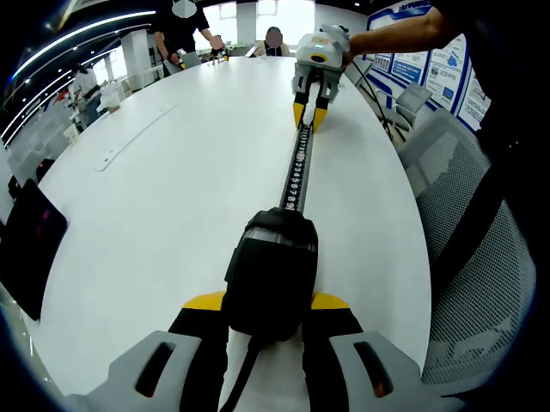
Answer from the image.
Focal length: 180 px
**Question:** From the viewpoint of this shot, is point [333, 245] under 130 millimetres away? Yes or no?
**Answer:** No

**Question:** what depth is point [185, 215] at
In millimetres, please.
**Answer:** 198 millimetres

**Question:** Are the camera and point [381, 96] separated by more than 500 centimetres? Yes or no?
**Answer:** No

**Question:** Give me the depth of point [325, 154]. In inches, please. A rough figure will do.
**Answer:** 11 inches

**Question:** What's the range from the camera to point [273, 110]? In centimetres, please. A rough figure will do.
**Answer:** 38 centimetres

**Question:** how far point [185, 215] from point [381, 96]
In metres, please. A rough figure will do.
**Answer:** 3.60 metres

